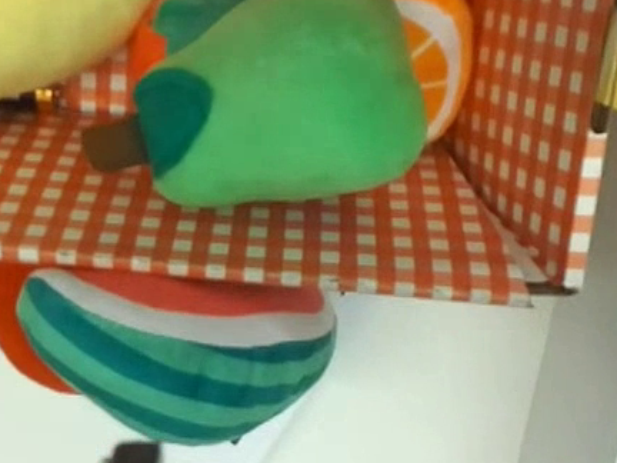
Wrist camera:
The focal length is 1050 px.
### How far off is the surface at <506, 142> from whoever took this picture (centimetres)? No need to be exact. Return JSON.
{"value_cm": 33}

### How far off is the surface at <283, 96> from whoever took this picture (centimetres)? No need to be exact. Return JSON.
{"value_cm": 28}

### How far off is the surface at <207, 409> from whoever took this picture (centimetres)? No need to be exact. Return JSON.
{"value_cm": 30}

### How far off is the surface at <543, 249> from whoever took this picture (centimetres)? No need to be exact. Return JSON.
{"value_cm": 31}

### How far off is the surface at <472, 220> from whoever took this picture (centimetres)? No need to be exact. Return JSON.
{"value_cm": 32}

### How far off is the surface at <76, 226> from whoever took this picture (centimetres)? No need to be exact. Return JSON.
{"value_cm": 30}

